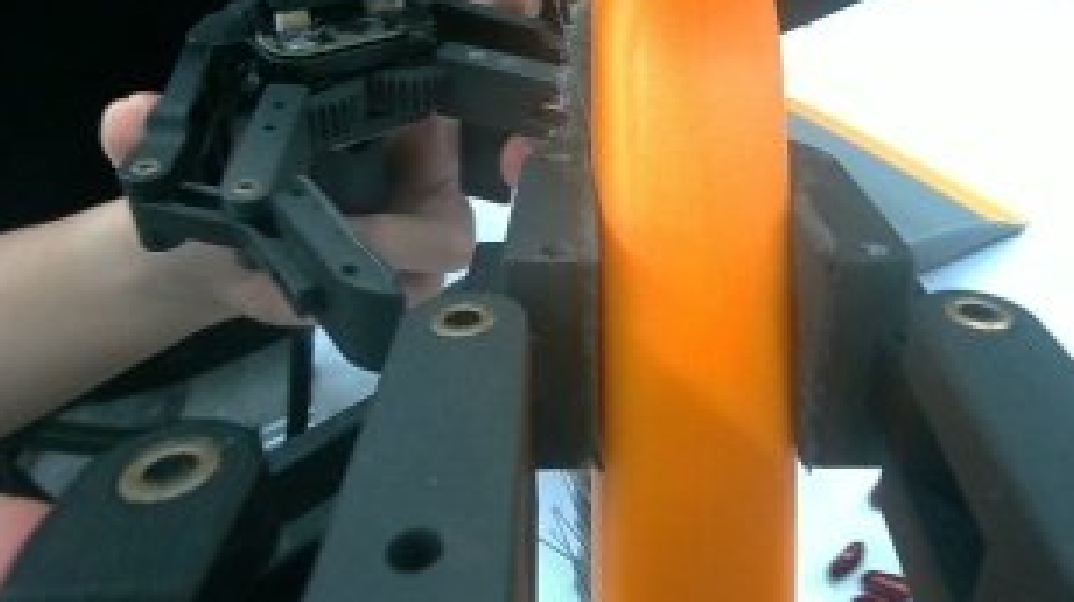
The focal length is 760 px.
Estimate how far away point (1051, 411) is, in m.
0.061
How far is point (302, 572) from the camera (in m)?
0.064
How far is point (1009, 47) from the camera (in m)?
0.448
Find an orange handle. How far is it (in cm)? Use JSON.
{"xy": [694, 491], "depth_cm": 8.2}
